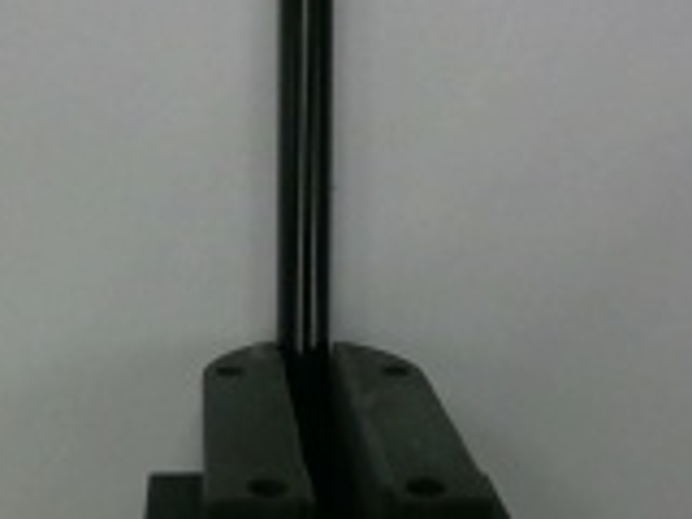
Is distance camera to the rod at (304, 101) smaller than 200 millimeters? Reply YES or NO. YES
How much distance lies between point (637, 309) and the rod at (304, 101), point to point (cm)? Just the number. 4.6
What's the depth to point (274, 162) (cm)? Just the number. 11.0
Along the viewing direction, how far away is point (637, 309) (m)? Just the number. 0.116
